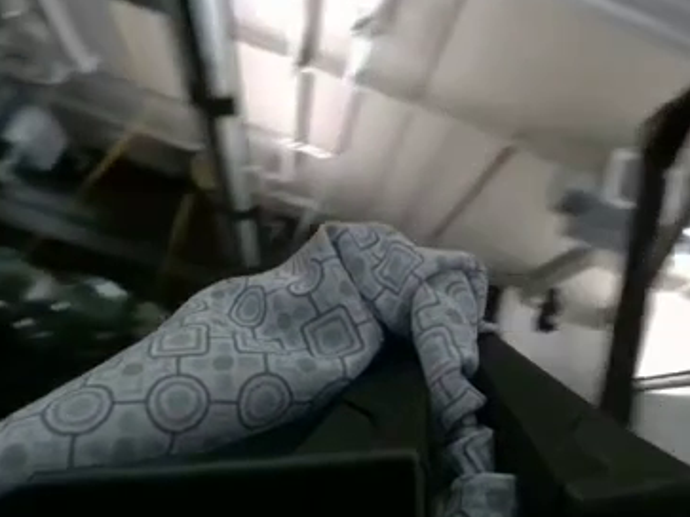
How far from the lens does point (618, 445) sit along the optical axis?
0.063m

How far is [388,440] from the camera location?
6.6 centimetres

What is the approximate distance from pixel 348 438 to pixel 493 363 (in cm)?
3.0

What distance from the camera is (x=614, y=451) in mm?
61

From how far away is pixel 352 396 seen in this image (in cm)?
7.9

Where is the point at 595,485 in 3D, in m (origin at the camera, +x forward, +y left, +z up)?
(0.055, -0.023, -0.021)

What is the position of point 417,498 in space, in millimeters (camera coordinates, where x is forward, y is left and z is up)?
(35, -4, -14)

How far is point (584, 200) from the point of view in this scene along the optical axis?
2952mm

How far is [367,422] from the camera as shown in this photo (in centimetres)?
7.1

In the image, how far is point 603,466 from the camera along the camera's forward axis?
5.9cm

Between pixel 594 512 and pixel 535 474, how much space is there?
0.047 feet

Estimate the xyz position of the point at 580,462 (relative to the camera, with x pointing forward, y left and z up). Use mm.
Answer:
(60, -24, -20)

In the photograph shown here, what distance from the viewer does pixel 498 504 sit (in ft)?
0.248

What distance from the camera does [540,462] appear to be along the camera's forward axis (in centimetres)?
6.2
